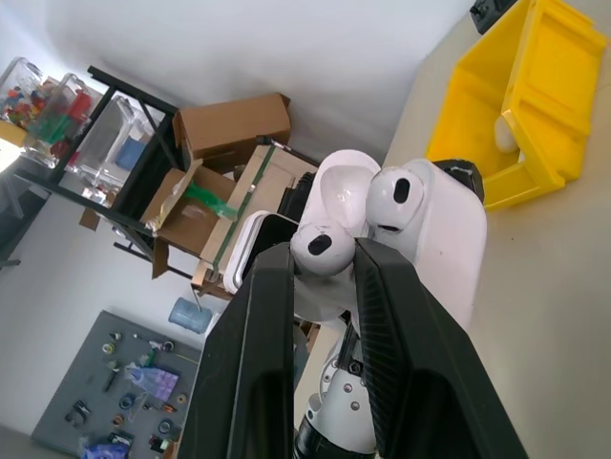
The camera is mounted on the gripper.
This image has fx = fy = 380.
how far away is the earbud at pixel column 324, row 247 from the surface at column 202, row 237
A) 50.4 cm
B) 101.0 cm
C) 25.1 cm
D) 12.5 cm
B
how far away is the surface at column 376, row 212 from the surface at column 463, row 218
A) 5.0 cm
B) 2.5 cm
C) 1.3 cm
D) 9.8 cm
B
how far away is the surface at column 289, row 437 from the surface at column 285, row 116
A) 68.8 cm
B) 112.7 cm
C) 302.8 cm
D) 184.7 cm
B
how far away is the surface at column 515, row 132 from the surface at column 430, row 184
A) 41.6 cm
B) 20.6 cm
B
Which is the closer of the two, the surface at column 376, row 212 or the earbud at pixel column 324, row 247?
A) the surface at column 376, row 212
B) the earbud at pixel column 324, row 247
B
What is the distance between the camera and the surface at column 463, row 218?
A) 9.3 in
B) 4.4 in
B
